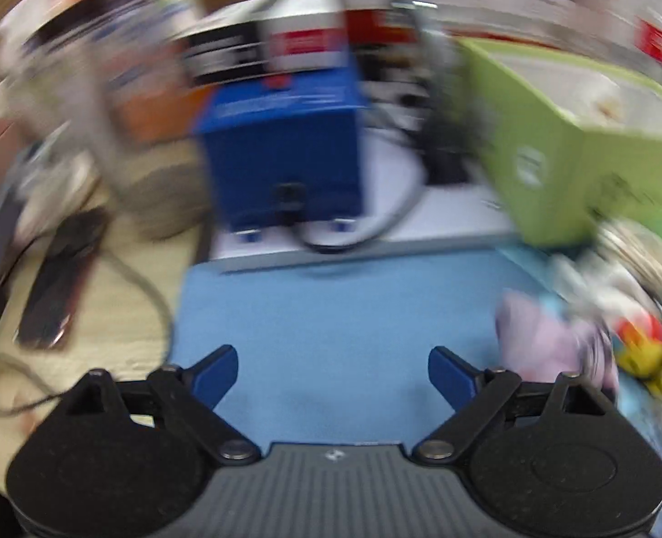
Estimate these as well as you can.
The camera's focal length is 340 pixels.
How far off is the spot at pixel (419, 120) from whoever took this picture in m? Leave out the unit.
0.243
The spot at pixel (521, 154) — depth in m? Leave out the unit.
0.173
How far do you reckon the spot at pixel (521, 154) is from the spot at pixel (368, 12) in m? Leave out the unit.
0.277
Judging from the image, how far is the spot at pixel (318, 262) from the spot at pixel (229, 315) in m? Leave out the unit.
0.064
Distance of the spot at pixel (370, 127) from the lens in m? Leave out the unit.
0.282
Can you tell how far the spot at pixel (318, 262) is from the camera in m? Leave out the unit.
0.214
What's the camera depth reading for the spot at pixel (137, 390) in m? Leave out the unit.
0.083
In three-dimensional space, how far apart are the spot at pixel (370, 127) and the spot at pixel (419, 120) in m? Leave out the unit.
0.053
